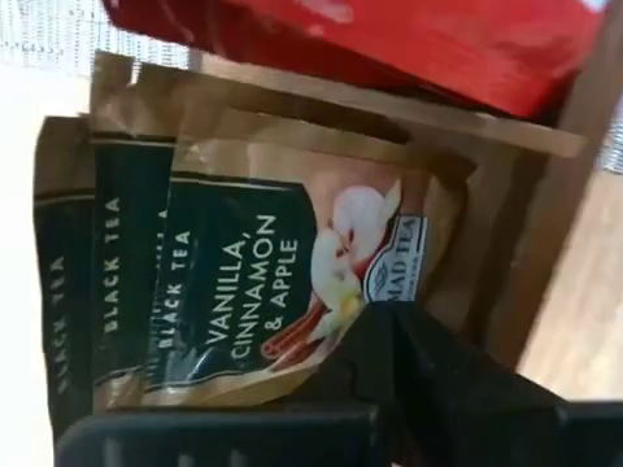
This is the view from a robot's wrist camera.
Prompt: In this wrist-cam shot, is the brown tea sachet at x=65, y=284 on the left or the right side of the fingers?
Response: left

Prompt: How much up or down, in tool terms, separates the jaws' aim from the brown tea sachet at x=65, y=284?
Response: 0.7 inches up

